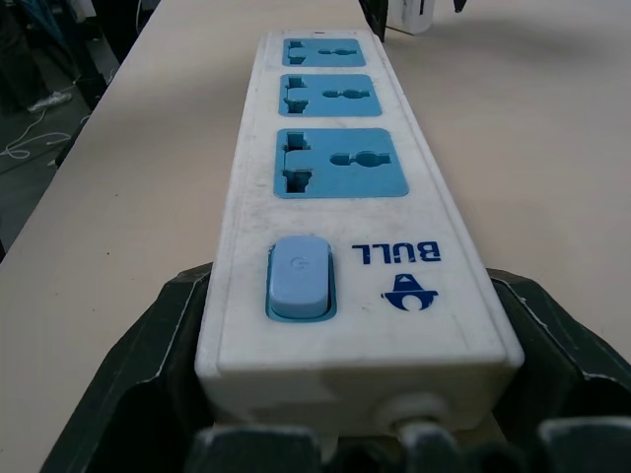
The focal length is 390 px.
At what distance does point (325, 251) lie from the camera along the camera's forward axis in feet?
0.24

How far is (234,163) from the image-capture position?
4.06 inches

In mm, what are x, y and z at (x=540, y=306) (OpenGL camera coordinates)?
(40, -12, -67)

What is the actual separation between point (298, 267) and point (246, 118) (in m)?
0.07

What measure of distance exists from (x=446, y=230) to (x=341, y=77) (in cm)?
8.5

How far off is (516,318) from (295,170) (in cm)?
5.9

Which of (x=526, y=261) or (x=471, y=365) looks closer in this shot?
(x=471, y=365)

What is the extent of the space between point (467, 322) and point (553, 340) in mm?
13

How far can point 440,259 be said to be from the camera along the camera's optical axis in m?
0.07

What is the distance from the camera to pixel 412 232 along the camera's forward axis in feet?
0.26

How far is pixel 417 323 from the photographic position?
0.07 meters

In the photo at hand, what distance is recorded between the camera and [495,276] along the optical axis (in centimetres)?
7.7

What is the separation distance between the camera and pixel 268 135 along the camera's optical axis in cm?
11.2

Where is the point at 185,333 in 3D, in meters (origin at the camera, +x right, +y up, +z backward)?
(-0.021, -0.016, -0.064)

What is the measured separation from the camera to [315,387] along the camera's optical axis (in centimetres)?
6.4

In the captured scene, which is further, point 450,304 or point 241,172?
point 241,172

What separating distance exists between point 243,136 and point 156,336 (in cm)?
6.9

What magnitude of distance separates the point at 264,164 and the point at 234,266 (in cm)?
3.7

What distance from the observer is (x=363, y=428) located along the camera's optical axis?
2.90 inches

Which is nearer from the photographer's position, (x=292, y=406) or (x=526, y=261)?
(x=292, y=406)

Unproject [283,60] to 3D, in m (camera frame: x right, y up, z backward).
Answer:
(-0.011, 0.071, -0.156)
